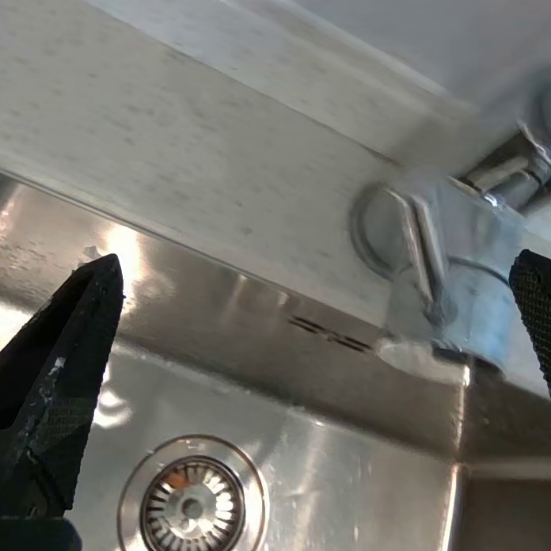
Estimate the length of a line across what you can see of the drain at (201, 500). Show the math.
Real size ≈ 12.3 cm
Edge pixels: (121, 500), (264, 500)
Size in pixels = 264 − 121 = 143 px
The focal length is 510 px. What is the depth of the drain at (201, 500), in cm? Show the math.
Distance = focal length × real size / size in pixels = 510 × 12.3 / 143 = 43.9 cm
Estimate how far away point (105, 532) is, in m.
0.40
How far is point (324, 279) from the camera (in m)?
0.28
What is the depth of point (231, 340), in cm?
37.2
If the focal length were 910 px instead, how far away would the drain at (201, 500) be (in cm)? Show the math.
Distance = focal length × real size / size in pixels = 910 × 12.3 / 143 = 78.3 cm
